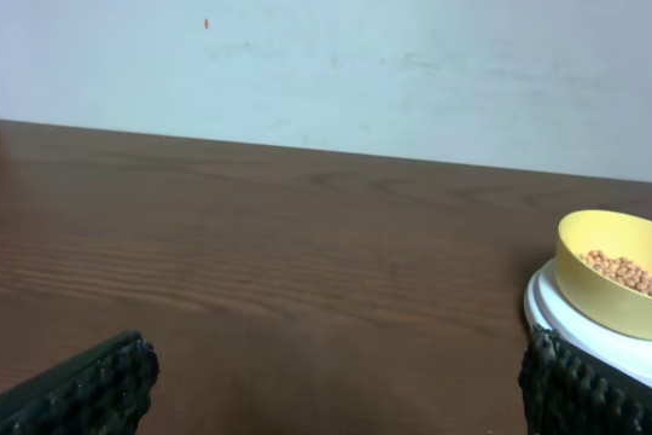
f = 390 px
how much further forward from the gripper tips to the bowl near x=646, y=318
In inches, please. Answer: 5.3
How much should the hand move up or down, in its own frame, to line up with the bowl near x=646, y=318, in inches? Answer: down: 4.1
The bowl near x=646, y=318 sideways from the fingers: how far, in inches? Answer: right: 8.1
